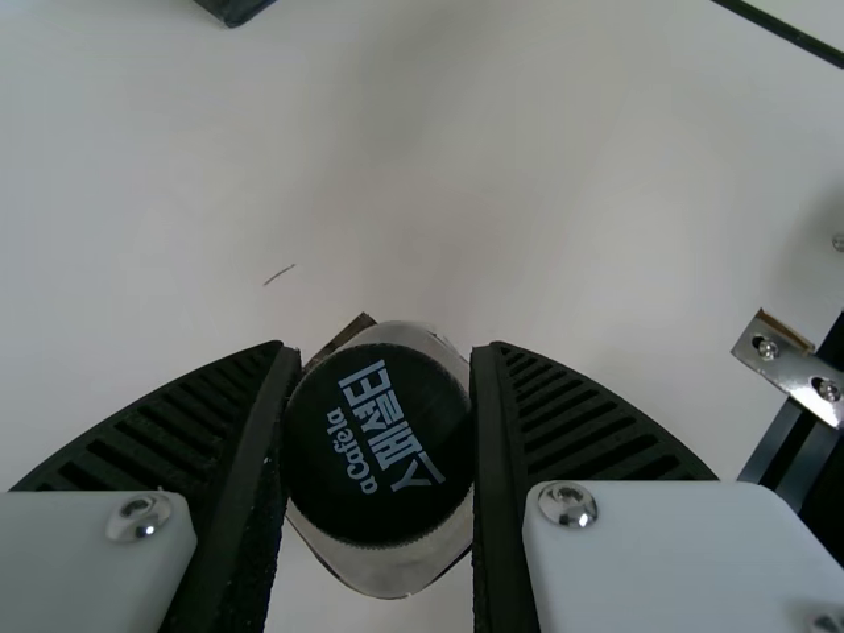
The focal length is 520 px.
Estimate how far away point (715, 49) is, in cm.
39.7
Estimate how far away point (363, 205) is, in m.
0.343
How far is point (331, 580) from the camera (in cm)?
26.1
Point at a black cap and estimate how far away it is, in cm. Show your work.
Location: (376, 441)
Edge pixels: (377, 344), (377, 545)
Apparent size = 545 − 344 = 201 px
Actual size ≈ 3.9 cm
Depth = focal length × actual size ÷ apparent size = 520 × 3.9 ÷ 201 = 10.1 cm
